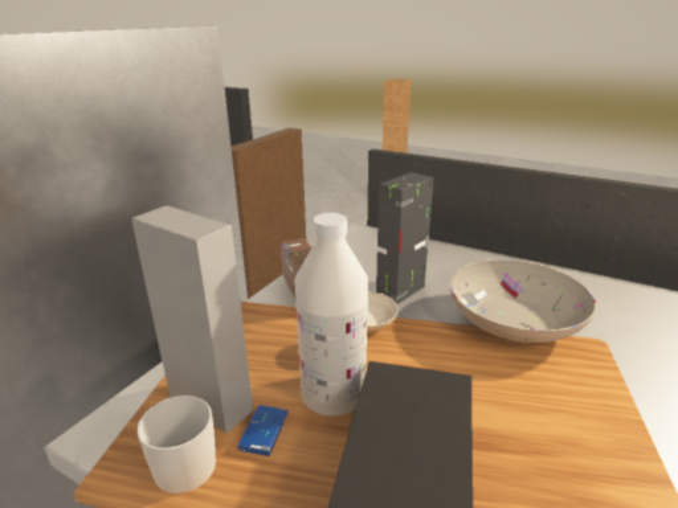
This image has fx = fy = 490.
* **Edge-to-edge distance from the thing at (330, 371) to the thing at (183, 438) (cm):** 9.9 cm
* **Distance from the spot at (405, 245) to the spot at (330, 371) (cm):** 24.1 cm
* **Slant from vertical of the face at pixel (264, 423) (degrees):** 90 degrees
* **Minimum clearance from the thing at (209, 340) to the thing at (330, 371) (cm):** 5.2 cm
